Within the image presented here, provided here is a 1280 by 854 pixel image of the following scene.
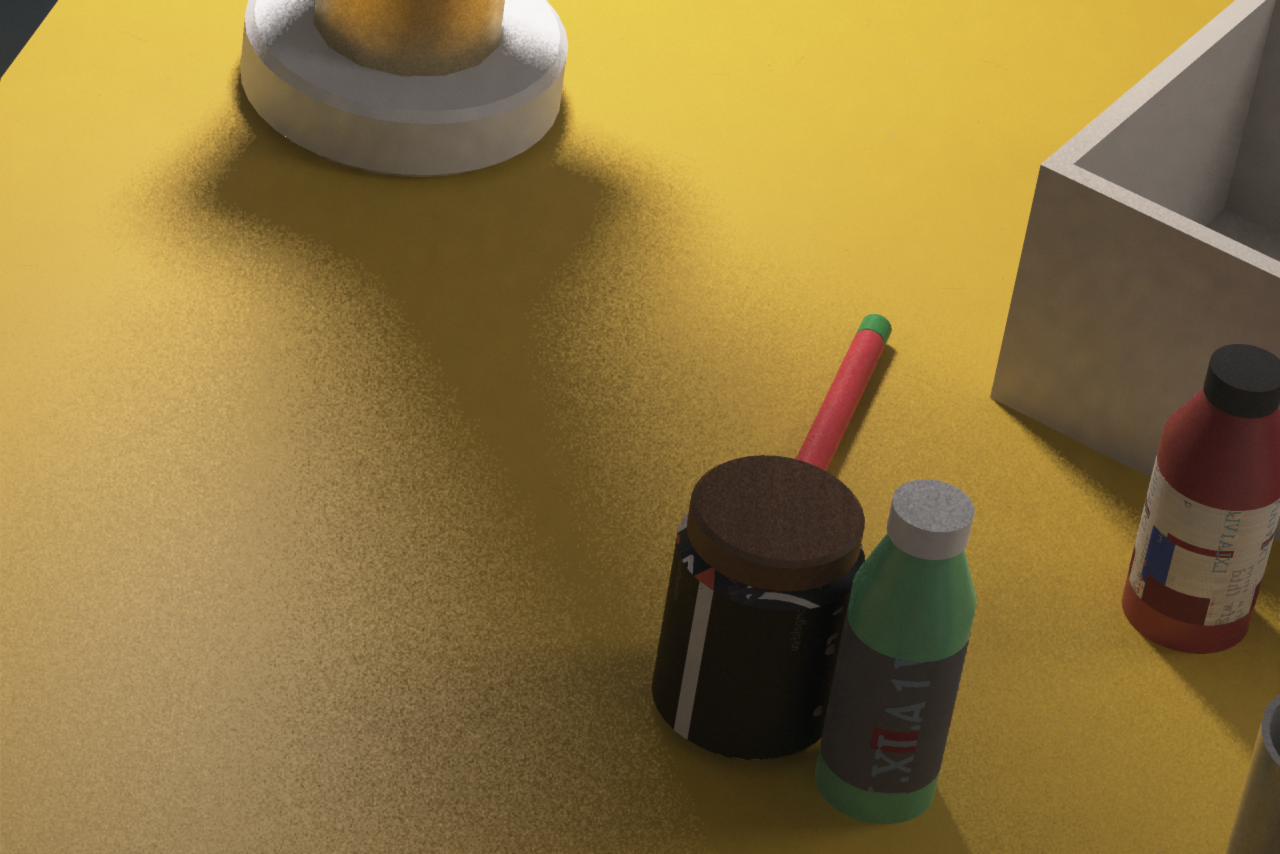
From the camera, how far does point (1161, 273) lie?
1.897m

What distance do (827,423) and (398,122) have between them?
24.4cm

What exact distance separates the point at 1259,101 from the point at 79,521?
1.867ft

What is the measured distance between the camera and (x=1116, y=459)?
195.6 cm

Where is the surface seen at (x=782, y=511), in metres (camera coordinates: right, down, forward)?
(0.053, 0.031, 1.742)

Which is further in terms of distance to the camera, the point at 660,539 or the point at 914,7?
the point at 914,7

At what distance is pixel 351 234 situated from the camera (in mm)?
2014

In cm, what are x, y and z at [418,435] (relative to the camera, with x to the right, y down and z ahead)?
(-9.0, 0.3, 191.1)

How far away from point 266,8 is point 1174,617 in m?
0.508

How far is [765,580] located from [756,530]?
0.066 feet

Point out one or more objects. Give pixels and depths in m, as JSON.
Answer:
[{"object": "jar", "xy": [757, 607], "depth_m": 1.728}, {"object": "marker", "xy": [845, 391], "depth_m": 1.948}]

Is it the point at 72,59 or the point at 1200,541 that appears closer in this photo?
the point at 1200,541

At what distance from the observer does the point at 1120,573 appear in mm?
1898

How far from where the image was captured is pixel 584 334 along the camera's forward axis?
1979 millimetres

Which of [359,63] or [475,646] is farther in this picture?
[359,63]

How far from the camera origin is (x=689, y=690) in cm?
176.5

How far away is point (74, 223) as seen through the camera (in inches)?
78.55

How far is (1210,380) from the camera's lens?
180.8 cm
